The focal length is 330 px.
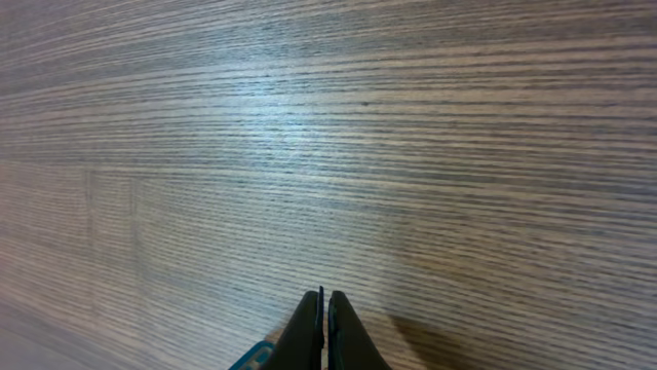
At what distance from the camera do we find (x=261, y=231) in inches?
5.30

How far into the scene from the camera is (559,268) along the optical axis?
93mm

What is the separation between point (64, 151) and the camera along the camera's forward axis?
18.6 centimetres

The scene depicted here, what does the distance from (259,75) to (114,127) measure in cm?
9.0

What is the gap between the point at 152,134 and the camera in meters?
0.155

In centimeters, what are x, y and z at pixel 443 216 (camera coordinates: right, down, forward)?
(3.7, 1.0, 10.5)

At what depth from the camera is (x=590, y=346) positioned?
9.2 centimetres

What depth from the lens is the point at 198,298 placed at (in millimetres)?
153

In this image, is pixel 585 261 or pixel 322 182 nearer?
pixel 585 261

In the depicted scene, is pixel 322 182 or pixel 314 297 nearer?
pixel 314 297

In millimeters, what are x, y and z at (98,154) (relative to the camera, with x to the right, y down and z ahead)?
(-120, -15, 174)

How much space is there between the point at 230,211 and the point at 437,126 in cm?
8.8

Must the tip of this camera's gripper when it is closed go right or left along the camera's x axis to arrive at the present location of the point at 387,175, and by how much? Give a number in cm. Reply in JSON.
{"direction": "right", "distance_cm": 2.1}

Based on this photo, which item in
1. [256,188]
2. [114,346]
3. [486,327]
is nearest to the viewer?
[486,327]

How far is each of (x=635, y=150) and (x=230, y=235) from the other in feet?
0.446

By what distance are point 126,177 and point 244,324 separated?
94mm

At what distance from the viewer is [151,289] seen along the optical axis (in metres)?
0.166

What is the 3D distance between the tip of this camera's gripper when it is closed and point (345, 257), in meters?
0.028

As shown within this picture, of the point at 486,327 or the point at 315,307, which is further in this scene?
the point at 486,327

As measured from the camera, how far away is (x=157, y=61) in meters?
0.150

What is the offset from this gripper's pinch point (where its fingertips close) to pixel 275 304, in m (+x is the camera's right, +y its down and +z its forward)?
(-0.020, 0.014, 0.040)

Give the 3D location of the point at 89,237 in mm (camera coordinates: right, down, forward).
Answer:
(-131, 30, 183)

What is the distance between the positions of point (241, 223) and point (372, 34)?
8.8cm

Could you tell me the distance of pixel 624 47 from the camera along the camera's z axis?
0.083 meters

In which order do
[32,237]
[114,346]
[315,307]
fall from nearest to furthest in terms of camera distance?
[315,307] → [114,346] → [32,237]

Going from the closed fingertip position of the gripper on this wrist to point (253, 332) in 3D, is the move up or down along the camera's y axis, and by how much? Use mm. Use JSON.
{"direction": "down", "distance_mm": 28}

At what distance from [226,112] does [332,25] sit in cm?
5.5
